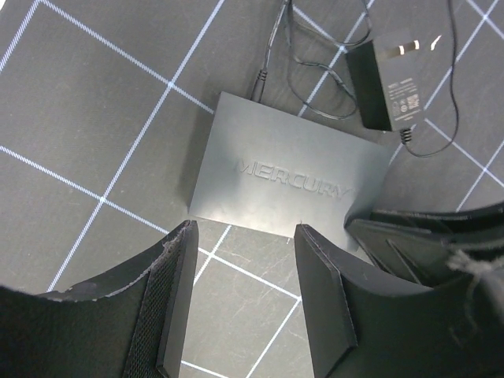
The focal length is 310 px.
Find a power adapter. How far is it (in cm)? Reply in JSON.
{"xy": [380, 63], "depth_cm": 23.3}
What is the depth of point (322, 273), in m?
0.095
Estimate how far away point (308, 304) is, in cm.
11.8
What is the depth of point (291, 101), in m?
0.267
